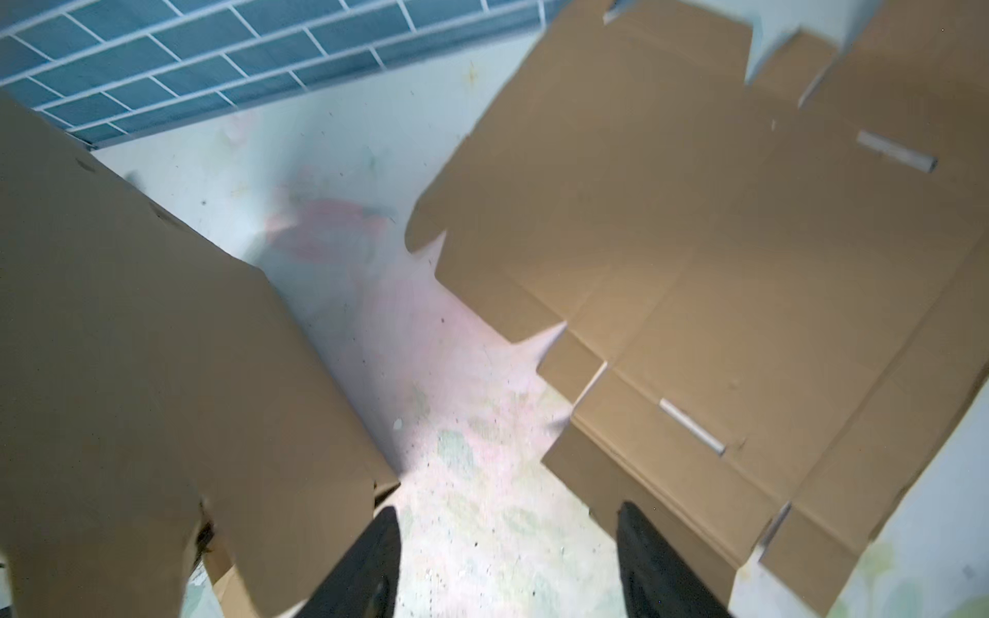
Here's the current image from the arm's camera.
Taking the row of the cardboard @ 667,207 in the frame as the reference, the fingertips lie below it.
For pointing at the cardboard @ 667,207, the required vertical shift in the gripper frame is up.
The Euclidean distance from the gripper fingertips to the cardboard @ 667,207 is 0.31 m.
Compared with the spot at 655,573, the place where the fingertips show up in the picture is higher.
